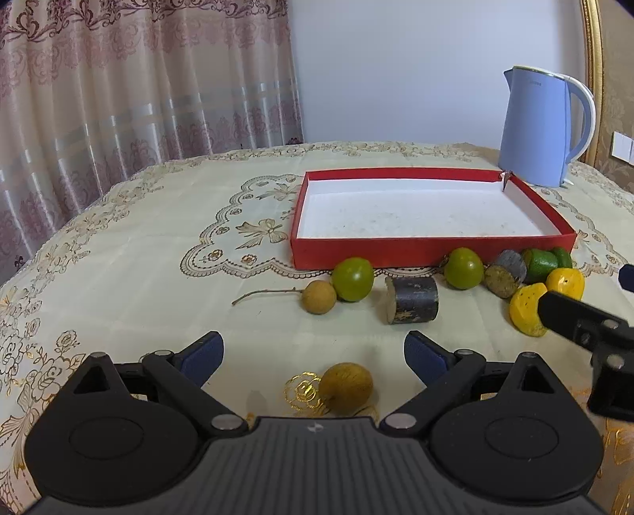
If the arm swaps the places of the yellow fruit near [346, 385] and the blue kettle near [535, 145], which way does the yellow fruit near [346, 385] travel in the image, left or right?
A) right
B) left
A)
If a radar at the camera scanned the scene, which of the green fruit near [353, 276] or the blue kettle near [535, 145] would give the longer echo delay?
A) the green fruit
B) the blue kettle
B)
With +z pointing forward from the camera, does the blue kettle near [535, 145] have the lesser z coordinate compared with the green fruit near [353, 276]?
A) yes
B) no
B)
If you widened the canvas to add room next to the yellow fruit near [346, 385] on the side away from the blue kettle near [535, 145], which edge would you extend, left or right?
A) left
B) right
A)
